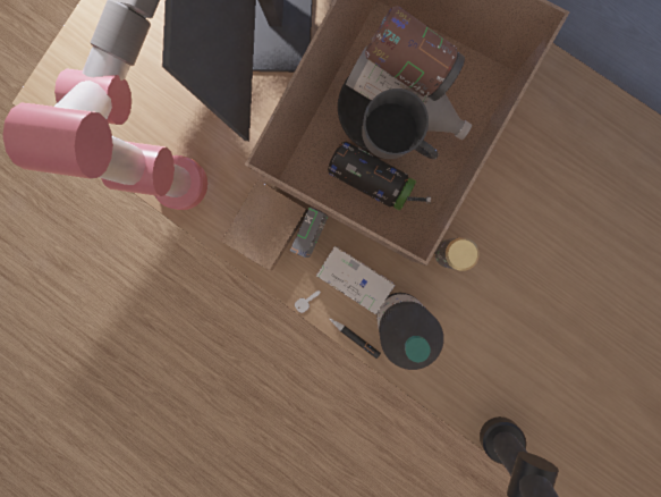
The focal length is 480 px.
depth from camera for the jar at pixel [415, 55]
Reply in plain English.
The camera is separated from the jar at pixel [415, 55] by 69.3 cm.
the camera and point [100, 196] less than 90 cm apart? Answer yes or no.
No
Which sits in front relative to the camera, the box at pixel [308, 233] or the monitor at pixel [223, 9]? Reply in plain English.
Between the box at pixel [308, 233] and the monitor at pixel [223, 9], the one that comes first in depth is the monitor.
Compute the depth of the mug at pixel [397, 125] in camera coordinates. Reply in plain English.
In camera coordinates, the mug at pixel [397, 125] has a depth of 78.6 cm.
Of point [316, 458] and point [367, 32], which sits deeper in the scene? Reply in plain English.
Between point [316, 458] and point [367, 32], the object deeper in the scene is point [316, 458].
